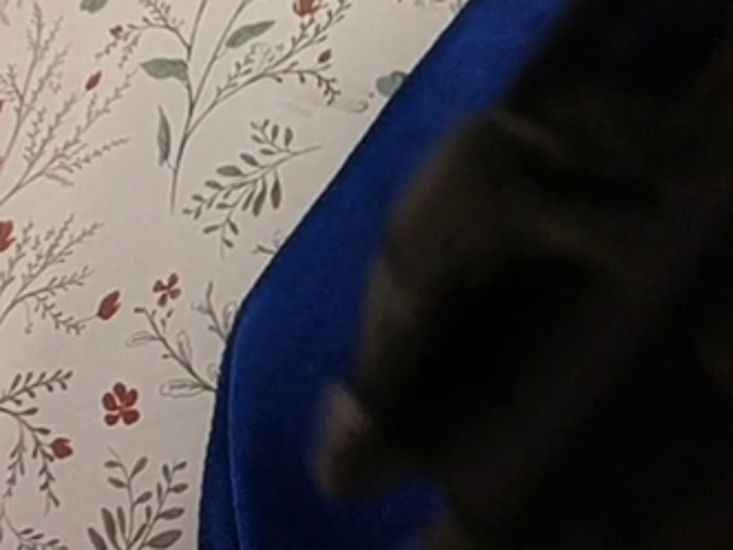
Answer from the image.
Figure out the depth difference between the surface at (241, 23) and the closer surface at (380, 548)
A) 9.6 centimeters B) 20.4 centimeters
A) 9.6 centimeters
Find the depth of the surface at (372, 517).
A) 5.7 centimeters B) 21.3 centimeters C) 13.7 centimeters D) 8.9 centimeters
B) 21.3 centimeters
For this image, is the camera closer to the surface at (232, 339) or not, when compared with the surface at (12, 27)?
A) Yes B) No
A) Yes
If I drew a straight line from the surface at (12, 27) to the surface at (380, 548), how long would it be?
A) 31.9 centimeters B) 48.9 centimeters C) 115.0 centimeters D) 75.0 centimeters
A) 31.9 centimeters
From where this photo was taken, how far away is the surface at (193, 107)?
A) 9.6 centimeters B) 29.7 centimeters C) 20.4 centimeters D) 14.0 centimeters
B) 29.7 centimeters
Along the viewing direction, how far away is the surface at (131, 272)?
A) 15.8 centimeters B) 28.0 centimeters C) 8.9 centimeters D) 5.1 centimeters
B) 28.0 centimeters
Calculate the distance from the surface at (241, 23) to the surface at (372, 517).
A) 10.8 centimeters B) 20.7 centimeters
B) 20.7 centimeters
